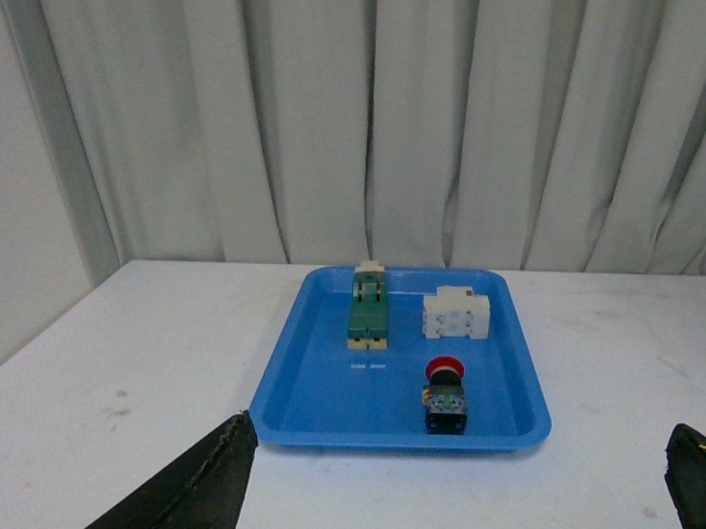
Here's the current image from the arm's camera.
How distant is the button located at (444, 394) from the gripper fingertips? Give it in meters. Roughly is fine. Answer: Approximately 0.37 m.
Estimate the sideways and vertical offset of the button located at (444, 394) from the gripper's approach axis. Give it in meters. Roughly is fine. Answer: Right by 0.03 m; down by 0.23 m.
